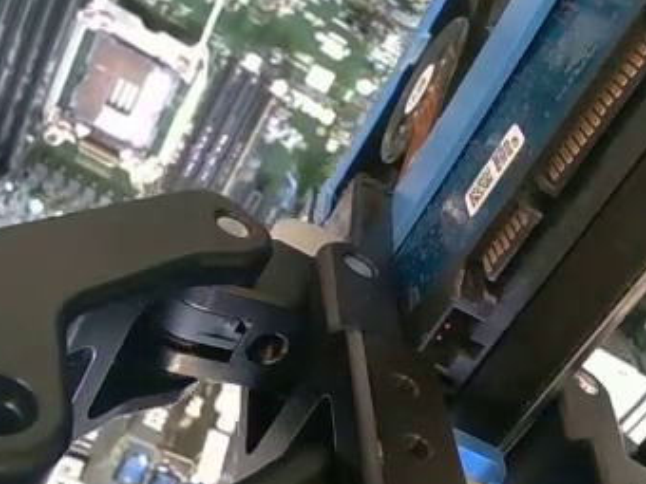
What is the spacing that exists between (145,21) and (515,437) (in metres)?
0.39

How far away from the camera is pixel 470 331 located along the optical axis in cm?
11.2

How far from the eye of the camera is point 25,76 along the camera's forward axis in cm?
47.0

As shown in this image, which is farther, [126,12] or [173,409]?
[173,409]

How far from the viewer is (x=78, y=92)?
18.58 inches

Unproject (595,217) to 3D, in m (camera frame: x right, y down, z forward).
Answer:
(0.037, -0.003, 0.100)

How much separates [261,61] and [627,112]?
37.6 cm

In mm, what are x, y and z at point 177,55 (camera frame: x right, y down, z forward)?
(-84, -108, 457)

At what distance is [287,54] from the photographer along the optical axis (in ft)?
1.49

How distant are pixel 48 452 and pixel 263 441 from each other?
40 mm

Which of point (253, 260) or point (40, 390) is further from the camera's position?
point (253, 260)

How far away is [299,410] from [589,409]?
4.6 centimetres

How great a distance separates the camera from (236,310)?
107 mm

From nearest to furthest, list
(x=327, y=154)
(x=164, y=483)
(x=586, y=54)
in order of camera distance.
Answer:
1. (x=586, y=54)
2. (x=164, y=483)
3. (x=327, y=154)

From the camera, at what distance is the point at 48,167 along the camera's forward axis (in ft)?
1.63

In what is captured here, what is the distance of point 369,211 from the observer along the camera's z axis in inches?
5.86

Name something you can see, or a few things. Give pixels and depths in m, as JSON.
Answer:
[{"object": "disk", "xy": [584, 152], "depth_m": 0.100}, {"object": "motherboard", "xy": [130, 40], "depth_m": 0.455}]

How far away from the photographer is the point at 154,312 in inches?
3.95
